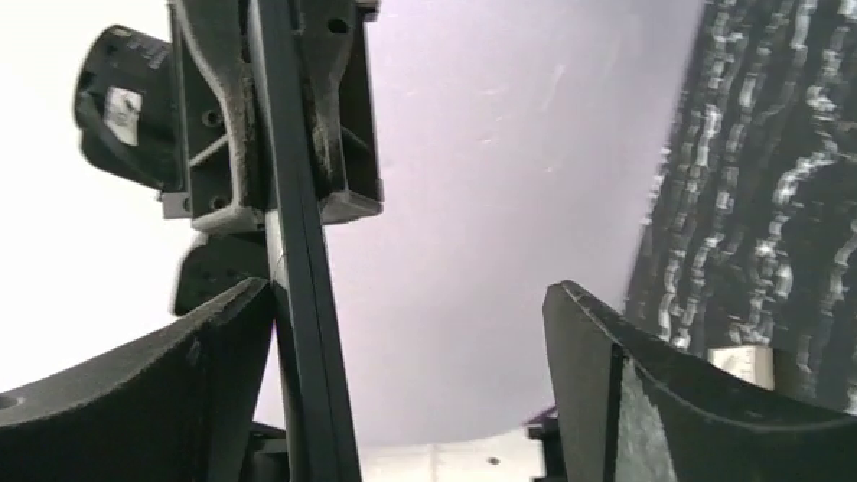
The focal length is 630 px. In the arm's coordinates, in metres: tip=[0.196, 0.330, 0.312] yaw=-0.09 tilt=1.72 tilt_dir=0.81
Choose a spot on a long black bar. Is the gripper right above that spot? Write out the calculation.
Long black bar: at (296, 228)
Where the gripper would land: right of the image
Offset right in the image ≈ 0.012 m, after correcting for the viewing angle (in raw pixels, the point is left of the landing spot)
Offset up in the image ≈ -0.009 m
Image right, in the arm's axes = (cos(yaw), sin(yaw)) = (cos(-0.09), sin(-0.09)) = (0.996, -0.090)
Image up, in the arm's axes = (-sin(yaw), cos(yaw)) = (0.090, 0.996)
Move = offset right * image right + offset up * image up = 0.012 * (0.996, -0.090) + (-0.009) * (0.090, 0.996) = (0.011, -0.010) m
Goal = tip + move = (0.196, 0.330) + (0.011, -0.010) = (0.207, 0.320) m
Length of the move = sqrt(0.011^2 + (-0.010)^2) = 0.015 m
Lined up (within 0.02 m)? 0.015 < 0.02, so yes
